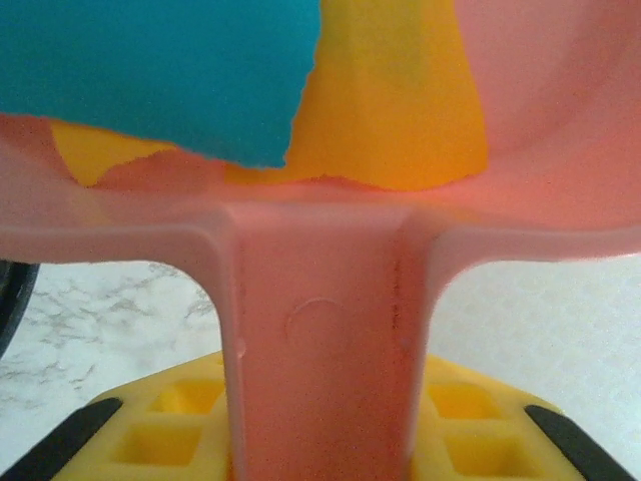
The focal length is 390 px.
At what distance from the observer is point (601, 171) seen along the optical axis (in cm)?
6.3

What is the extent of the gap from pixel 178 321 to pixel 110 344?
0.12m

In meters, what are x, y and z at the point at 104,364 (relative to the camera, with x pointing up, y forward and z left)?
(-0.134, 0.415, 0.229)

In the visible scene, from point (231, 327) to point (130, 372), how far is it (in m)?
0.46

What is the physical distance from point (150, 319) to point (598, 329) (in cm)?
72.4

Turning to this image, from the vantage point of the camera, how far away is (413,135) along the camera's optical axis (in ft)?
0.23

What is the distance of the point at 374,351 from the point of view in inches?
2.19

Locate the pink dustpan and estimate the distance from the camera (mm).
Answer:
(331, 332), 55 mm

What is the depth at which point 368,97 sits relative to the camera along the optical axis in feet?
0.22

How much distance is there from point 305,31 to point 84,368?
435mm

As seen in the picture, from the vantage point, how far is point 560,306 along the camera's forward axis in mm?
718

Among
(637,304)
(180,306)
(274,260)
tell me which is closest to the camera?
(274,260)

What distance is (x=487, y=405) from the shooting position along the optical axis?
0.07 metres

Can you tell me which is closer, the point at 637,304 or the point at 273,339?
the point at 273,339

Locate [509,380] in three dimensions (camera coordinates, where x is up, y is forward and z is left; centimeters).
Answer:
(-27.3, 75.0, -36.7)

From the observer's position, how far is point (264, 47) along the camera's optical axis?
0.07 meters

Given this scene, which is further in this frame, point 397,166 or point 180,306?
point 180,306

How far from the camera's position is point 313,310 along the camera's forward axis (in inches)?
2.15
